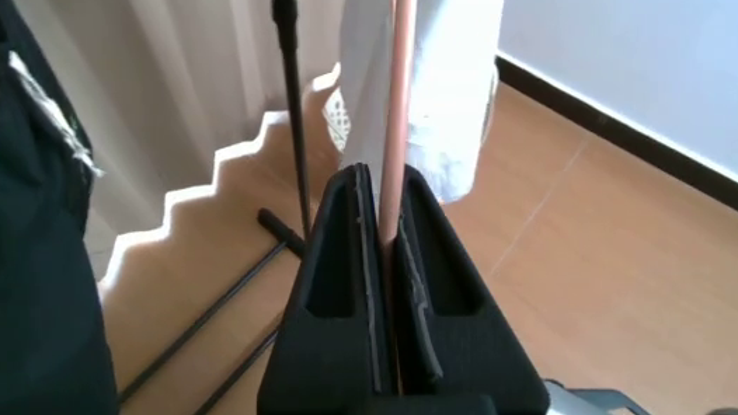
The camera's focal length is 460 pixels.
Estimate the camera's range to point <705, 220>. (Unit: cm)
144.4
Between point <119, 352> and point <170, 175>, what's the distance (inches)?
18.3
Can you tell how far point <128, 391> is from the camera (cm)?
102.4
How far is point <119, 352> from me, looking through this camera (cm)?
107.1
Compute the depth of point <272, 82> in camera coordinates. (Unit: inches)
52.3
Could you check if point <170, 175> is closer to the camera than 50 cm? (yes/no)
no
